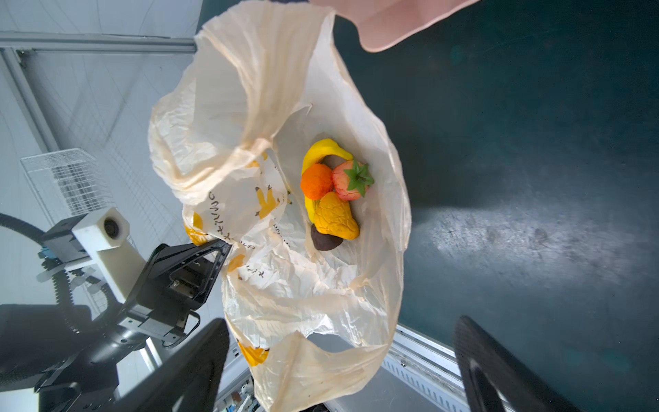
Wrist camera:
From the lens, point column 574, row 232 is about 0.191 m away.
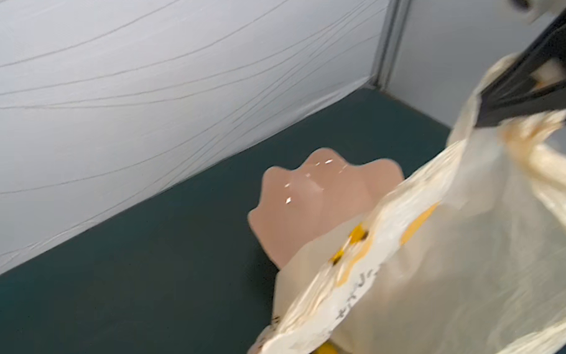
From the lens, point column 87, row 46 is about 0.462 m away.
